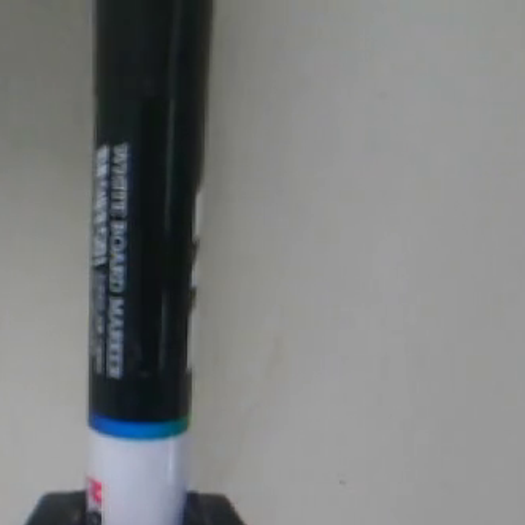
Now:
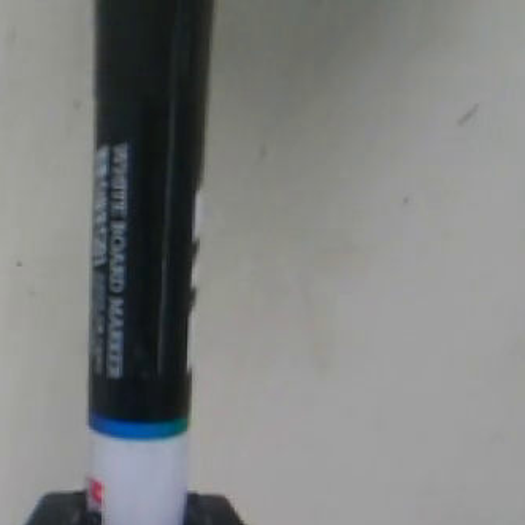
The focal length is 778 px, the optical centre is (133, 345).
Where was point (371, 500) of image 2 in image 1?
[408, 28]
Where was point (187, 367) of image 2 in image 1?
moved
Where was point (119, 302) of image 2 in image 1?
moved
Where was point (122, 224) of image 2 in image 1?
moved
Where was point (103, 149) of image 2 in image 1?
moved
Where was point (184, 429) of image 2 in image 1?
moved
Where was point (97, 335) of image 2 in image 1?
moved
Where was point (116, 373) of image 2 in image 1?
moved
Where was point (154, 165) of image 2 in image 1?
moved
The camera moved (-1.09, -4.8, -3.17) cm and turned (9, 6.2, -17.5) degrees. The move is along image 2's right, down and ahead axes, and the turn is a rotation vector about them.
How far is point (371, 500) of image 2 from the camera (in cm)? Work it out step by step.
Same point in image 1: (408, 28)
Lens distortion: small
Corrected for the turn = (408, 28) rotated by (-9, -6.2, 17.5) degrees = (366, 246)
Parallax in y = 246 - 500 = -254 px
Pixels from centre = 246 - 345 = -99 px
Depth = (focal length * move down - pixels from centre * move ahead) / parallax = (778 * (-4.8) - (-99) * (-3.17)) / (-254) = (-3734.4 - 313.83) / (-254) = -4048.23 / (-254) = 15.9 cm
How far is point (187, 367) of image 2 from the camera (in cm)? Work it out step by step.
Same point in image 1: it moved, so can't triangulate
Depth by eye ~ 10.3 cm
